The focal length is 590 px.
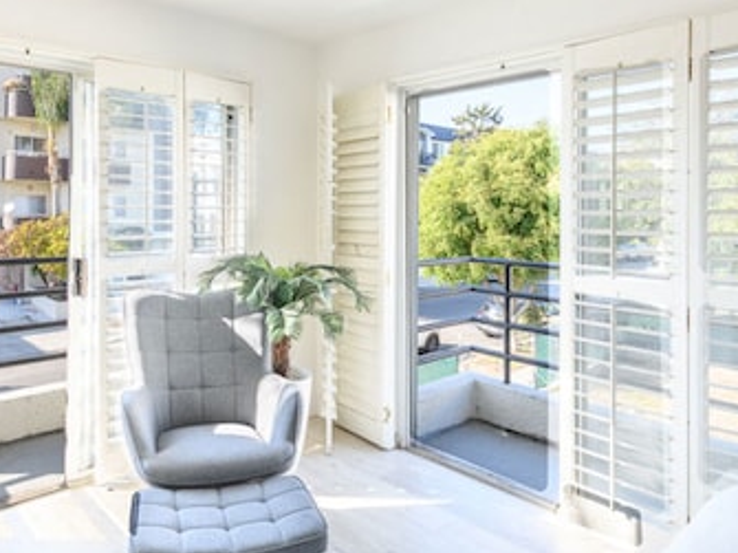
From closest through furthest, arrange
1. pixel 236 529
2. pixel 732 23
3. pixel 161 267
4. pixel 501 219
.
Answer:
1. pixel 236 529
2. pixel 732 23
3. pixel 161 267
4. pixel 501 219

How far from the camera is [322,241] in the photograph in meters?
3.60

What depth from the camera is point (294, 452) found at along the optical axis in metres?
2.28

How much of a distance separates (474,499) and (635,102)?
1940mm

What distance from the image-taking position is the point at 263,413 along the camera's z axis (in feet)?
8.43

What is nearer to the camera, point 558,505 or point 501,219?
point 558,505

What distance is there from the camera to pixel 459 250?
390 cm

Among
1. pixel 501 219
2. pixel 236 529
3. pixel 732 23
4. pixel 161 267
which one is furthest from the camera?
pixel 501 219

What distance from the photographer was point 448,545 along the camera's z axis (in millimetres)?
2662

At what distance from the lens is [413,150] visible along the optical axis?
3566 mm

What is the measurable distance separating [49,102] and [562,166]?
360cm

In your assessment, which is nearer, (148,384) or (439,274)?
(148,384)

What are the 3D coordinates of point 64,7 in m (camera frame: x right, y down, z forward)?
(-1.46, -1.29, 2.52)

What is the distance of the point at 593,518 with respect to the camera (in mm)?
2863

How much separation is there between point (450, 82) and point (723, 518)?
2340mm

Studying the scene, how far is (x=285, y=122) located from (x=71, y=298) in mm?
1702

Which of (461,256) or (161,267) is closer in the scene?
(161,267)

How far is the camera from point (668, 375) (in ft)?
8.58

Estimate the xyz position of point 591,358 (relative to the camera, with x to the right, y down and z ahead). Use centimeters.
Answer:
(92, 33, 280)

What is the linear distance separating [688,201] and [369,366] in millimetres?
1846

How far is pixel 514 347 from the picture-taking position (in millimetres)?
3878

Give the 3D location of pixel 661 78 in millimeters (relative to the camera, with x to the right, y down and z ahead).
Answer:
(1120, -795, 2502)

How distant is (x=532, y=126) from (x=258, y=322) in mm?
1759
